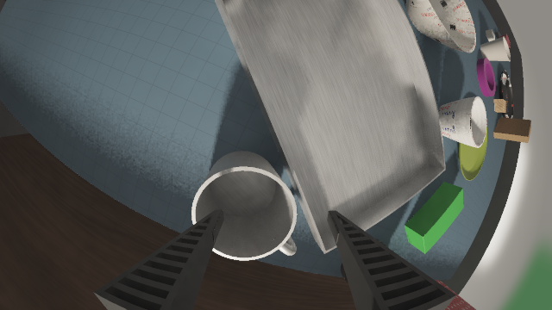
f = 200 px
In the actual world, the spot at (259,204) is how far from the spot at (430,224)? 11.4 inches
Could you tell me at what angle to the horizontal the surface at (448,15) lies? 55°
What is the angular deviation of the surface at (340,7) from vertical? 90°
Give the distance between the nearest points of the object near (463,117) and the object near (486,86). 7.8 inches
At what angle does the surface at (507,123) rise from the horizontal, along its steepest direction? 90°
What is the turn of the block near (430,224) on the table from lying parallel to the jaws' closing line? 33°
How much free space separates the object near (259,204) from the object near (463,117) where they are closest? 11.6 inches
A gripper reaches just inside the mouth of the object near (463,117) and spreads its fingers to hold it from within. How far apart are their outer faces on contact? 3.1 inches
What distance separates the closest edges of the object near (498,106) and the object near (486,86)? 2.1 inches
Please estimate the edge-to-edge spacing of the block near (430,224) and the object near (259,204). 8.9 inches
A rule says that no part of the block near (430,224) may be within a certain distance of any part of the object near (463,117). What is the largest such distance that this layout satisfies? 3.3 inches
